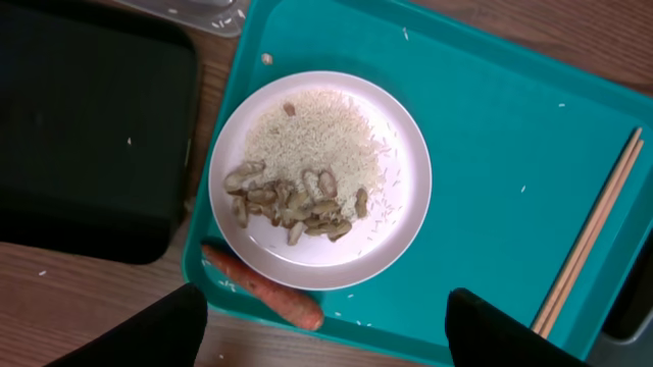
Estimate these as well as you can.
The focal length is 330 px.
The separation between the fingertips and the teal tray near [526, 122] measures 0.291 m.
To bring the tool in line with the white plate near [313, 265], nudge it left.
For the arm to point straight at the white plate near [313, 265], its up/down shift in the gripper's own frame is 0.131 m down.
